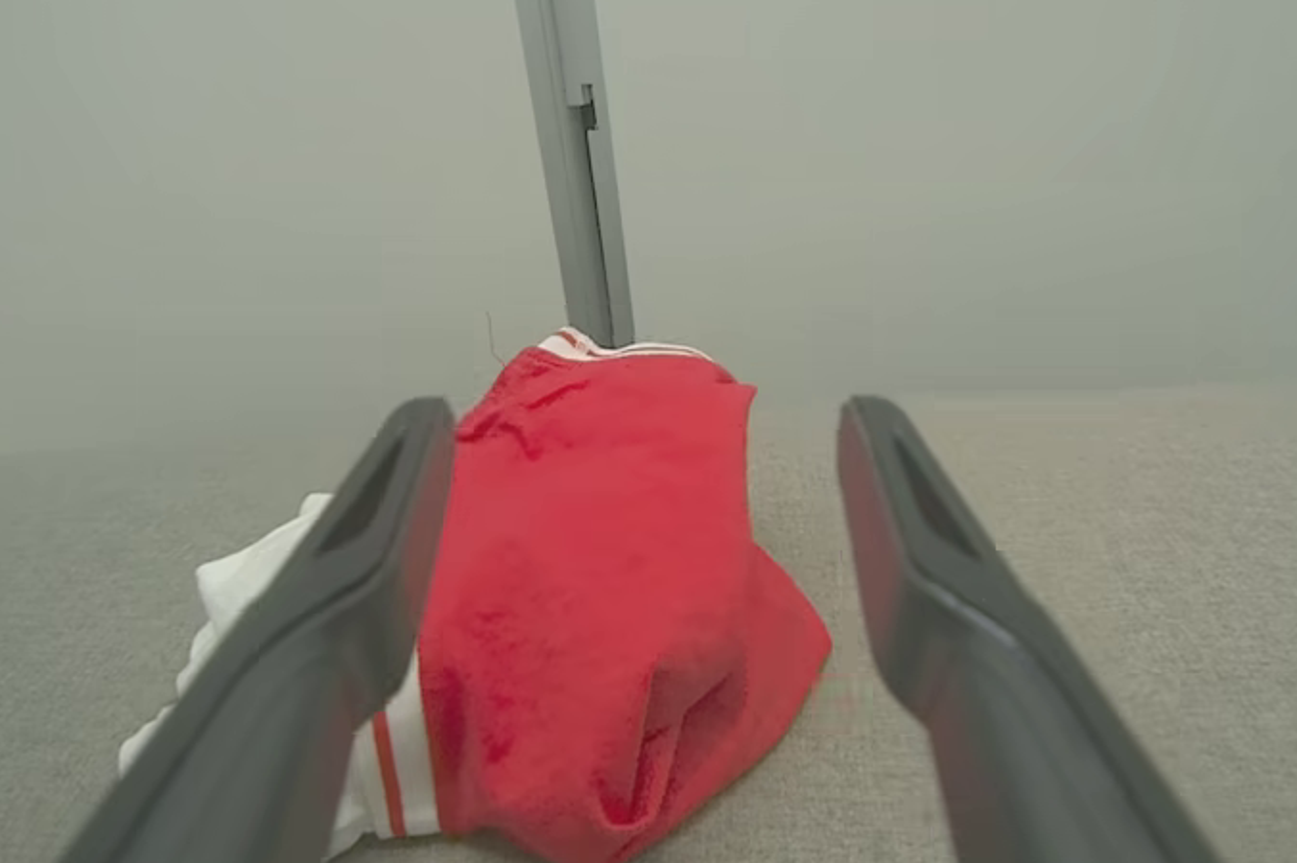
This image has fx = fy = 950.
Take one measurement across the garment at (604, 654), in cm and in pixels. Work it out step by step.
Actual span ≈ 15.2 cm
Endpoints: (538, 854), (704, 357)
Span in the image = sqrt((704 - 538)^2 + (854 - 357)^2) = 524 px
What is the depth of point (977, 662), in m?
0.073
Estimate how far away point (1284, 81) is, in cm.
64.6
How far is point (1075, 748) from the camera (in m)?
0.065
